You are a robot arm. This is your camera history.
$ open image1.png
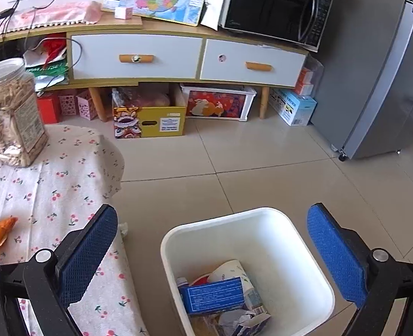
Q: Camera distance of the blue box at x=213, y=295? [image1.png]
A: 39.4 cm
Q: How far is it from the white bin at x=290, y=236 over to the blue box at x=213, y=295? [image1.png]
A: 17.8 cm
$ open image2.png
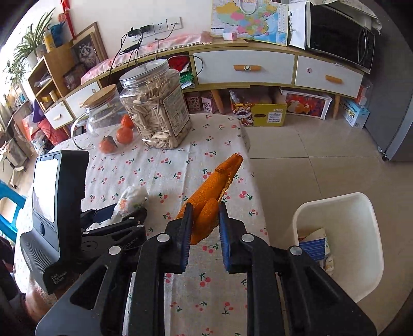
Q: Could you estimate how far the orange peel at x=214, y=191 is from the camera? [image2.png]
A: 12.2 cm
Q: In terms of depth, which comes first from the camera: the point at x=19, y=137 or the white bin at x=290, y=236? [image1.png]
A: the point at x=19, y=137
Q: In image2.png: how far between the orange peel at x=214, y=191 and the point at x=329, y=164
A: 72.1 cm
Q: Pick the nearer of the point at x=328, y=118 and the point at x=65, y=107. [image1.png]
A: the point at x=65, y=107
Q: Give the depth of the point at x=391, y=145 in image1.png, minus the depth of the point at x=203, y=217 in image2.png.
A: 93.6 cm
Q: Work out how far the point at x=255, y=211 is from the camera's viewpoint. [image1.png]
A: 39.3 cm
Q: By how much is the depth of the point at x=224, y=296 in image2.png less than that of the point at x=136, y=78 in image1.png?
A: 64.4 cm
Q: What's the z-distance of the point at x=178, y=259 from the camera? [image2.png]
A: 6.5 cm
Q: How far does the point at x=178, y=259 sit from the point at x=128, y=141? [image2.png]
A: 31.2 cm
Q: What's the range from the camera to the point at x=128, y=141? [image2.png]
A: 31.5 cm
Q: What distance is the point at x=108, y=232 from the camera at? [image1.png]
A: 9.7 cm
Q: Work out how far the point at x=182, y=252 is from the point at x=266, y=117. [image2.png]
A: 77.9 cm
